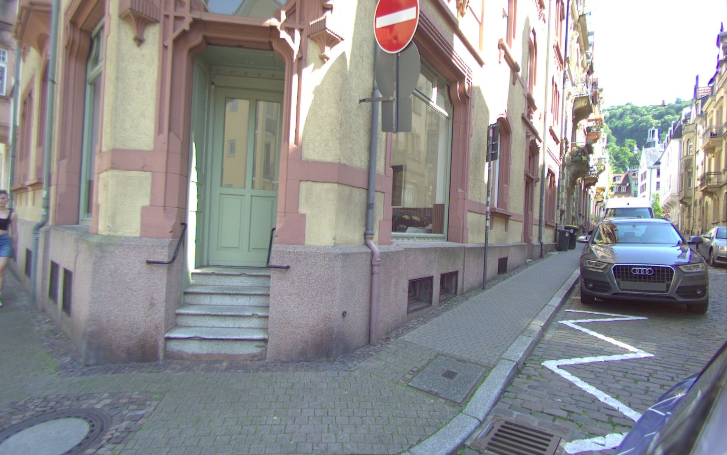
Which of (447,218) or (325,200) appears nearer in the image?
(325,200)

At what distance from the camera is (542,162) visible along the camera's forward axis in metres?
13.5

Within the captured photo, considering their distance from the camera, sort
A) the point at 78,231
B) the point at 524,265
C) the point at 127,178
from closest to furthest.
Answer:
the point at 127,178
the point at 78,231
the point at 524,265

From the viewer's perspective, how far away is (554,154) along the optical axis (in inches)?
619

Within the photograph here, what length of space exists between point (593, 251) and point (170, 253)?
271 inches

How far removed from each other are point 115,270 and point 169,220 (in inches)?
25.4

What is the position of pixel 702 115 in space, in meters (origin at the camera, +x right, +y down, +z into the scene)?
(34.55, -10.36, 37.78)

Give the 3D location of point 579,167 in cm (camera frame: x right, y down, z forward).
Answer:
(1208, -293, 2055)

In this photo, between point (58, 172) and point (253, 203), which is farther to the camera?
point (58, 172)

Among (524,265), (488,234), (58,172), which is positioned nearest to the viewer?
(58,172)

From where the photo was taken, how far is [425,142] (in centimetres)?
889

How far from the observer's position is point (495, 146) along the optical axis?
852cm

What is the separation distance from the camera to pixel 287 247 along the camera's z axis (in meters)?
3.73

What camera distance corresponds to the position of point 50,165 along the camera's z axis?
6.15 m

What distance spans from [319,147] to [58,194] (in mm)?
4620

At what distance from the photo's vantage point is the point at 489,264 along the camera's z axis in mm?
8037

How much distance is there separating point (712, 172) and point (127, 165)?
1790 inches

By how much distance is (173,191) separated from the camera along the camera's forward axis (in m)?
3.78

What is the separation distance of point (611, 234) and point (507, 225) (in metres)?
2.25

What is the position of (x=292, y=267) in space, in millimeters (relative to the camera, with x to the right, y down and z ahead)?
(-646, 421, 3697)

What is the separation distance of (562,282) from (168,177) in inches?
324

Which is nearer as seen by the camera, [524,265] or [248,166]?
[248,166]

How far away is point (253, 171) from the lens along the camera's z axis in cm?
482
